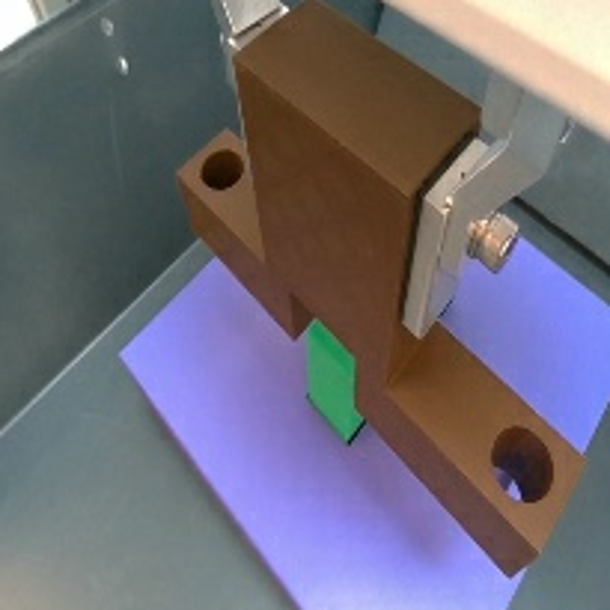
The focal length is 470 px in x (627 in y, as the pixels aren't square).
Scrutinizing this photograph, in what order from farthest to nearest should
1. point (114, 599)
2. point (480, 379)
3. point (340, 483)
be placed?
1. point (114, 599)
2. point (340, 483)
3. point (480, 379)

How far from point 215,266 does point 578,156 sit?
0.29 meters

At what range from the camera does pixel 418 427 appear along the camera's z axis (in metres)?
0.15

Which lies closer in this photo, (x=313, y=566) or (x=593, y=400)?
(x=313, y=566)

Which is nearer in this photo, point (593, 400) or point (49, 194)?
point (593, 400)

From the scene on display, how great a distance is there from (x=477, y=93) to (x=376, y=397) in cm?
30.5

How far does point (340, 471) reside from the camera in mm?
249

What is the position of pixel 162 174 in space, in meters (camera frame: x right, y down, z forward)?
(-0.106, -0.073, 0.350)

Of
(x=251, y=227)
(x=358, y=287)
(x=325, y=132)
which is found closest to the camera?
(x=325, y=132)

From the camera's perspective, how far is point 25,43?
0.882ft

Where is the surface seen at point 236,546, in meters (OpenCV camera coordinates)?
(-0.042, 0.112, 0.284)

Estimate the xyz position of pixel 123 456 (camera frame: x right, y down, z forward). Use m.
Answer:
(-0.121, 0.076, 0.310)

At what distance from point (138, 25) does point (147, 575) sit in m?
0.26

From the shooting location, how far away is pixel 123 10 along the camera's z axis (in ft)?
0.98

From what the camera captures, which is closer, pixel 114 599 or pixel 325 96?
pixel 325 96

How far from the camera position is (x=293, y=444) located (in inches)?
10.06

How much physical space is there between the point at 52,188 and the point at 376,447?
0.767 feet

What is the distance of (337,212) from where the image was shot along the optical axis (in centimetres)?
12.5

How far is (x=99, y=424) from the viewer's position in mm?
321

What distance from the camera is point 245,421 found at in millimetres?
262

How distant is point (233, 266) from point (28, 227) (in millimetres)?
162

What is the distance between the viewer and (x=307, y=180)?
0.13 metres

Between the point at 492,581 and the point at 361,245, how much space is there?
0.559ft
